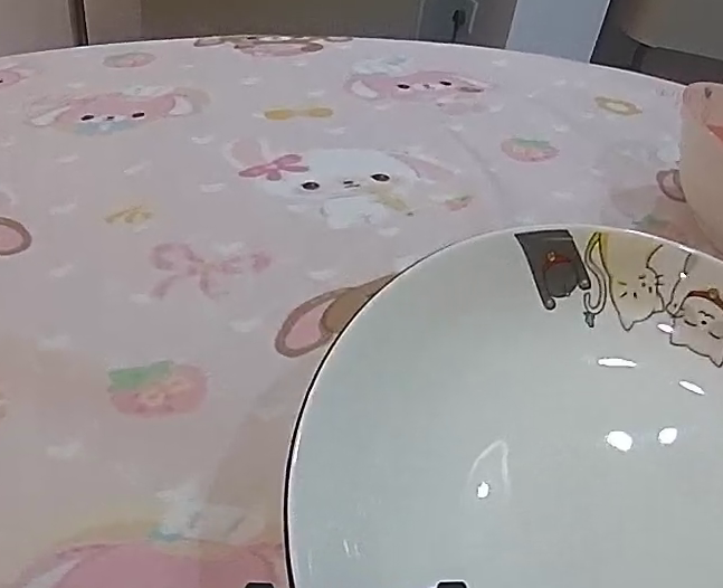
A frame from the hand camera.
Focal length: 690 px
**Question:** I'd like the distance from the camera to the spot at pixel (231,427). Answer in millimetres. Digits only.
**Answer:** 203

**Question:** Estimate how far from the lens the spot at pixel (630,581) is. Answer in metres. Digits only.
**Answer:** 0.167

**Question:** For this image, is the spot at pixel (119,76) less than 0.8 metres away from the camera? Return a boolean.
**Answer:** true

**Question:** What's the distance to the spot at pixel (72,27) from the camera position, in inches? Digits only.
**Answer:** 51.3

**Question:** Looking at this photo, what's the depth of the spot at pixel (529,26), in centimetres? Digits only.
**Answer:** 141.8

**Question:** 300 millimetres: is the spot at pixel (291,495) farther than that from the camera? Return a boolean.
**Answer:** false

